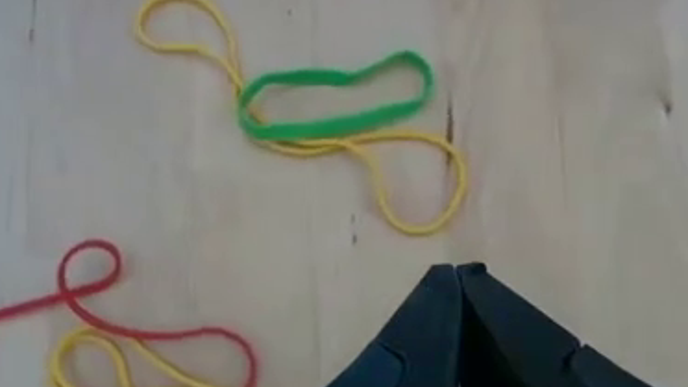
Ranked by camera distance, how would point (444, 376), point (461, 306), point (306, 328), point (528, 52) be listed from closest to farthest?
point (444, 376) < point (461, 306) < point (306, 328) < point (528, 52)

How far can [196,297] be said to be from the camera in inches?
8.45

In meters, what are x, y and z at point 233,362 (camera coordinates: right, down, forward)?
(-0.037, 0.058, 0.208)

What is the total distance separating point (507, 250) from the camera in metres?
0.215

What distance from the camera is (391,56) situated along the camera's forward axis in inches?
9.29

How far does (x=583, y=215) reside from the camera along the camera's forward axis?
21.8 cm

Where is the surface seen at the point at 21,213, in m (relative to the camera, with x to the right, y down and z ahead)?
(-0.117, 0.007, 0.224)

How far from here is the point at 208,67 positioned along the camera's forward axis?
0.237 meters

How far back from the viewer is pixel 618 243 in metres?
0.215

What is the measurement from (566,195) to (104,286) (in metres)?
0.171

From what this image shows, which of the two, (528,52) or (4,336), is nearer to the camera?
(4,336)

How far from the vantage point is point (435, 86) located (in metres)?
0.232

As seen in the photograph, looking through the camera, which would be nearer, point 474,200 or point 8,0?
point 474,200

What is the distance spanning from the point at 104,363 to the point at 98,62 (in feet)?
0.374

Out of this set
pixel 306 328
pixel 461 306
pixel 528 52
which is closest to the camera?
pixel 461 306

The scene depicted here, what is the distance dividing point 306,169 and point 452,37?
0.260 feet

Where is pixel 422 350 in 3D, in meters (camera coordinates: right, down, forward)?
(0.009, 0.019, 0.071)

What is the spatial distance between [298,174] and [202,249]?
0.044 metres

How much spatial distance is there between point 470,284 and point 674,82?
185mm

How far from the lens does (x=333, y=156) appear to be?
0.742 feet

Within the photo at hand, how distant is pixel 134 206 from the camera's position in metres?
0.224

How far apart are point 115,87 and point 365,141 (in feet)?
0.324
